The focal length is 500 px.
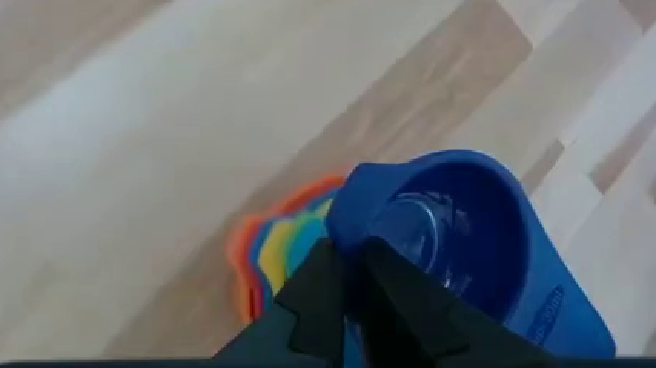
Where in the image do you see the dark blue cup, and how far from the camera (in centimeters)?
(460, 246), 14.3 centimeters

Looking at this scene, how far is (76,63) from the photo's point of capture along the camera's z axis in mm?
196

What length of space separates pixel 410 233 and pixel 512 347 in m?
0.073

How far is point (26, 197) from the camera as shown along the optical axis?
18.6cm

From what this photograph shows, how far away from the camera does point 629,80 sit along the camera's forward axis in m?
0.334

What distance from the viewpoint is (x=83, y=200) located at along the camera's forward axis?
195mm

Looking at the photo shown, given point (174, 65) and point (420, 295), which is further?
point (174, 65)

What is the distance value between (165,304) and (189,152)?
0.065 m

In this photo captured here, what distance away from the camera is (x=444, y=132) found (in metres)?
0.270

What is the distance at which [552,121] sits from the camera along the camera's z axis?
0.995ft

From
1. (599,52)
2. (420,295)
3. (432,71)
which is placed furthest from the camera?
(599,52)

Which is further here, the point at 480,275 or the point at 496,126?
the point at 496,126

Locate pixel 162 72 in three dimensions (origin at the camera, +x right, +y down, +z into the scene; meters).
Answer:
(-0.072, -0.048, 0.210)

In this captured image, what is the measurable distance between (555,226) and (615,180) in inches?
2.40

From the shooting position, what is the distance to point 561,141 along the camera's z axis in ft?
1.002

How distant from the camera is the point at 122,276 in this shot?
20.0cm

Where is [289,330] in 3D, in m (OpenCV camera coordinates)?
(-0.005, 0.019, 0.065)

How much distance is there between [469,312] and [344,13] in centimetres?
20.5
